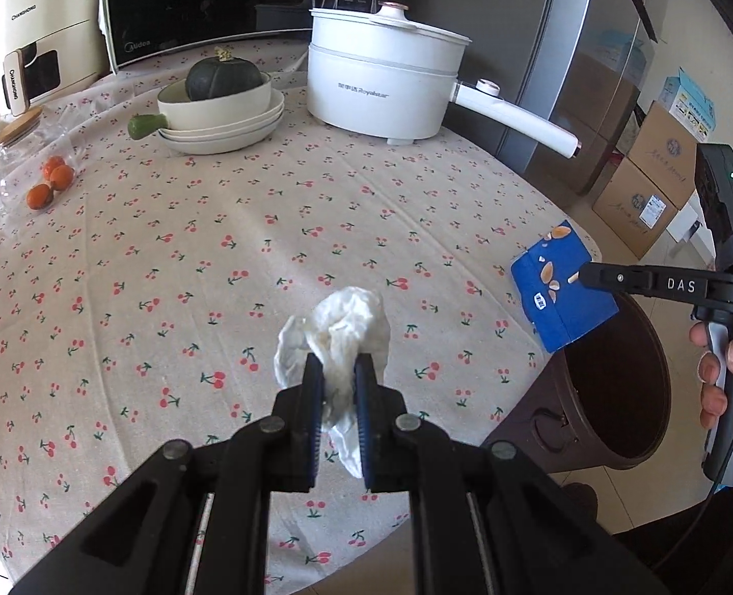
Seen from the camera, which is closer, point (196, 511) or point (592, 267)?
point (196, 511)

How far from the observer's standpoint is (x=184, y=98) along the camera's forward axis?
11.50 inches

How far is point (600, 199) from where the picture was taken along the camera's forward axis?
1.031 metres

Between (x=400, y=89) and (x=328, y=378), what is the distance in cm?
36.5

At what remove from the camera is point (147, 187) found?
0.916ft

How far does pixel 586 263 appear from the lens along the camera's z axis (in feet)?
0.650

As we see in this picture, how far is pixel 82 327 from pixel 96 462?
113 millimetres

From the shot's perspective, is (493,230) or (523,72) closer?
(493,230)

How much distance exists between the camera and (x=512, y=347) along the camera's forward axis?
22.6 centimetres

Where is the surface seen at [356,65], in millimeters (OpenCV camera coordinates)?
(-5, -282, 307)

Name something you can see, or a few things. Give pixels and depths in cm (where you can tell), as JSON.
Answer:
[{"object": "brown trash bin", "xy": [622, 383]}, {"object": "crumpled white tissue", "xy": [337, 326]}, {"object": "flattened blue snack box", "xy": [561, 290], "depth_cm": 21.9}, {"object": "dark squash", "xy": [222, 79], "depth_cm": 27.3}, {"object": "tablecloth", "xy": [261, 229], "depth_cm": 25.9}]

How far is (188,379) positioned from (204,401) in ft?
0.066

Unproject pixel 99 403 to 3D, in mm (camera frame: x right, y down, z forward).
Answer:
(-184, 78, 150)

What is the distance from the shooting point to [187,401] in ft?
0.563

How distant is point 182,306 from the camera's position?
8.25 inches

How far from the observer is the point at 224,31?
31.5 cm

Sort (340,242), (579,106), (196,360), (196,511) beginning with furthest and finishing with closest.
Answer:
(579,106) > (340,242) > (196,360) > (196,511)

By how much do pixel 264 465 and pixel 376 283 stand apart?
19.0 cm
